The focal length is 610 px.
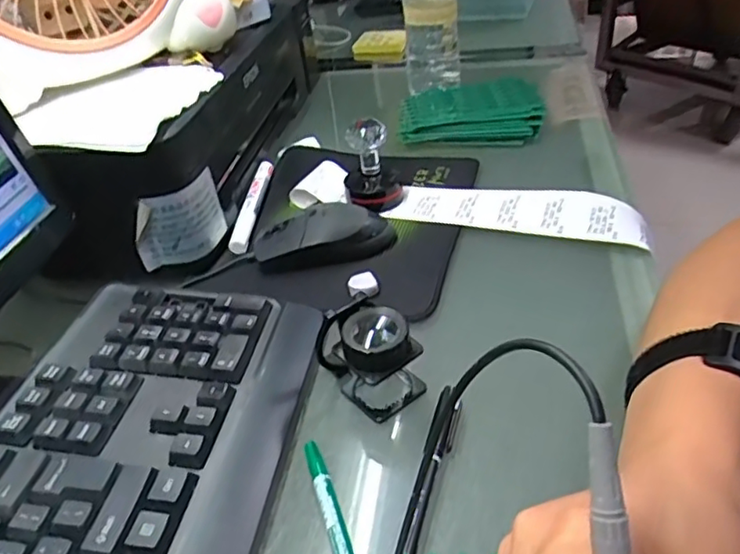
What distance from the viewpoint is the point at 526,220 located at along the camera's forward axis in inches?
19.61

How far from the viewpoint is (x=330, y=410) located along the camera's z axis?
0.375 metres

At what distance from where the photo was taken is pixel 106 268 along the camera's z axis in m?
0.498

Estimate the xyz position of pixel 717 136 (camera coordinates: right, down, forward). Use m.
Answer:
(1.213, -0.490, 2.098)

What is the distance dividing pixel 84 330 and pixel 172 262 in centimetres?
10.7

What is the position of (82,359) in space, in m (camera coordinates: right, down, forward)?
(-0.177, 0.051, 0.377)

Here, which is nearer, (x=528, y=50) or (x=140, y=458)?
(x=140, y=458)

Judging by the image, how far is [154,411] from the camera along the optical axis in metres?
0.345

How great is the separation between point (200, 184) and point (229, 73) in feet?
0.401

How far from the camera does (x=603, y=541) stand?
0.516 feet

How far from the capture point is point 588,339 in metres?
0.390

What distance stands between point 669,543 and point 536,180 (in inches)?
18.19

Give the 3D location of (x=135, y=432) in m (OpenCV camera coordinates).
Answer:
(-0.130, 0.086, 0.336)

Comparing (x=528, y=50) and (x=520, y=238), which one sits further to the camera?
(x=528, y=50)

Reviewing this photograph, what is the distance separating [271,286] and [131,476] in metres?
0.193

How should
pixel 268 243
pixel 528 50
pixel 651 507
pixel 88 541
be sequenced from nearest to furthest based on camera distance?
pixel 651 507
pixel 88 541
pixel 268 243
pixel 528 50

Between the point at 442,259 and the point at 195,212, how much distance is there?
199 mm

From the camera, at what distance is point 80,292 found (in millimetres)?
509

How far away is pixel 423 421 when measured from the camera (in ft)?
1.219

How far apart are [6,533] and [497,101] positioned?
565 millimetres

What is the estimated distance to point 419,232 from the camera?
1.717 ft

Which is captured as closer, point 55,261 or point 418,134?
point 55,261

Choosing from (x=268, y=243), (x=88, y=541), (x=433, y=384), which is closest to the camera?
(x=88, y=541)
